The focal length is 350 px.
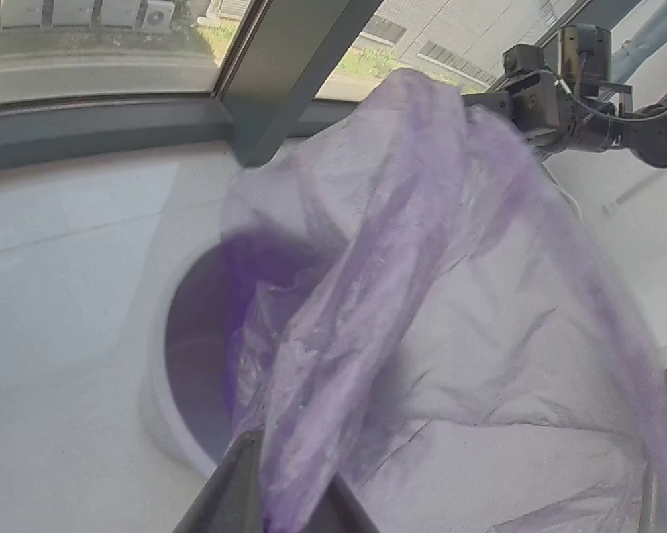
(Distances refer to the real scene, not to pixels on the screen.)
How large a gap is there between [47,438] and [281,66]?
1.992 feet

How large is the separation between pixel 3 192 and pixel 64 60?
8.76 inches

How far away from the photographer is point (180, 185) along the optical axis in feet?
1.801

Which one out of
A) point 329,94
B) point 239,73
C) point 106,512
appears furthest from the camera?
point 329,94

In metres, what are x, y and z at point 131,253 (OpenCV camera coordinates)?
(-0.282, -0.018, 0.440)

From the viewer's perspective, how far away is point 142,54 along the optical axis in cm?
46.0

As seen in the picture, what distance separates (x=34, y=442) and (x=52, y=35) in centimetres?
53.7

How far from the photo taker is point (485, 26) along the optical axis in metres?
0.991

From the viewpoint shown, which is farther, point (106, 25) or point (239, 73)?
point (239, 73)

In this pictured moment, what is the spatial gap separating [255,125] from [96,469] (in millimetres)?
575

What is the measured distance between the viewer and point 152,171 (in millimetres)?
524

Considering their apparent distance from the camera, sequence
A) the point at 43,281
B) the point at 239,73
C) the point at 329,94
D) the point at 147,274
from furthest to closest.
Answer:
the point at 329,94 → the point at 239,73 → the point at 147,274 → the point at 43,281

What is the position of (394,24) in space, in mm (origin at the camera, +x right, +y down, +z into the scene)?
(176, -604, 778)

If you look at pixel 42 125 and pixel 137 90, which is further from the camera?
pixel 137 90

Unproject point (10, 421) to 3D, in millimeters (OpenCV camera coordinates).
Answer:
(-338, 175, 258)

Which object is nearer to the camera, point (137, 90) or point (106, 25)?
point (106, 25)

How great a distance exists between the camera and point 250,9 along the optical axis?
492 millimetres

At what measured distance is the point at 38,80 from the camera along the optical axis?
0.363 m

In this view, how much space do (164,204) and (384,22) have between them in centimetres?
68.5

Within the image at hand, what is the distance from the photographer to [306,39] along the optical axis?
463mm

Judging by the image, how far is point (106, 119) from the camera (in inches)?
17.64

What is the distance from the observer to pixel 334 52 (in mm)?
481

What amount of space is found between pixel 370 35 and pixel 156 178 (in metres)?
0.628
